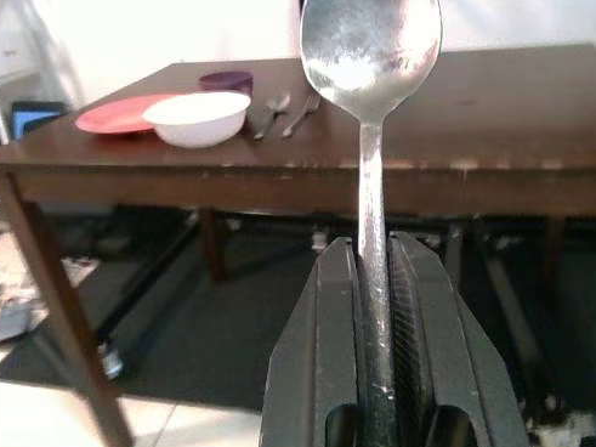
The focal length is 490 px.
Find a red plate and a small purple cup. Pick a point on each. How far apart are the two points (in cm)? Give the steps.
Red plate: pixel (114, 116), depth ≈ 84.5 cm
Small purple cup: pixel (226, 80), depth ≈ 81.2 cm
Offset across the image ≈ 20.5 cm
Depth offset = 84.5 - 81.2 = 3.3 cm
Total distance = √(offset across the image² + depth offset²) = √(20.5² + 3.3²) = 20.8 cm
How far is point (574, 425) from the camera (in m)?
0.860
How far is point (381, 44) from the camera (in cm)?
13.3
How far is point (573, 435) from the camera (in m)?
0.865
